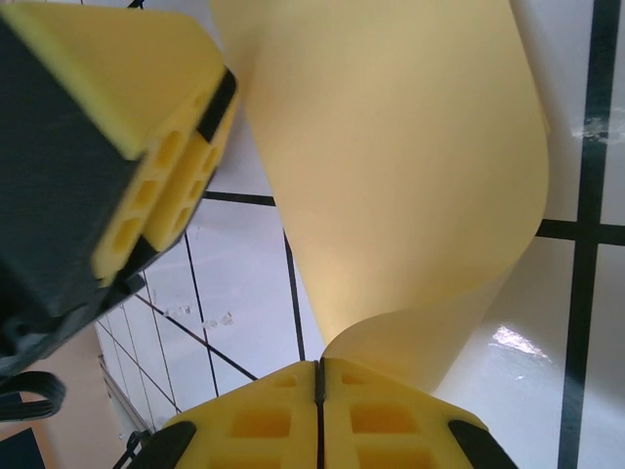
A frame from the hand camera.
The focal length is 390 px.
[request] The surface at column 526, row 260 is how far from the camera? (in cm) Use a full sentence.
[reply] From the viewpoint of this photo, the surface at column 526, row 260 is 8.7 centimetres away.
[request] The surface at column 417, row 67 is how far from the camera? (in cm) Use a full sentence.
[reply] From the viewpoint of this photo, the surface at column 417, row 67 is 9.3 centimetres away.
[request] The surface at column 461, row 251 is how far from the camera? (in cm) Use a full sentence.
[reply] From the viewpoint of this photo, the surface at column 461, row 251 is 9.8 centimetres away.
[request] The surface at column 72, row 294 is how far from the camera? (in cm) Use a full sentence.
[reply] From the viewpoint of this photo, the surface at column 72, row 294 is 7.9 centimetres away.
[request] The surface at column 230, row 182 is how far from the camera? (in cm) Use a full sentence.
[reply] From the viewpoint of this photo, the surface at column 230, row 182 is 17.5 centimetres away.
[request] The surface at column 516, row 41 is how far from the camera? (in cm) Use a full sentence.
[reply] From the viewpoint of this photo, the surface at column 516, row 41 is 7.7 centimetres away.
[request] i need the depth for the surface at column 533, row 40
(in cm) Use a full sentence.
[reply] The depth of the surface at column 533, row 40 is 7.5 centimetres.
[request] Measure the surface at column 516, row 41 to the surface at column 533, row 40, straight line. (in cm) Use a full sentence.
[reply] Measured in 3D, the distance from the surface at column 516, row 41 to the surface at column 533, row 40 is 0.3 centimetres.
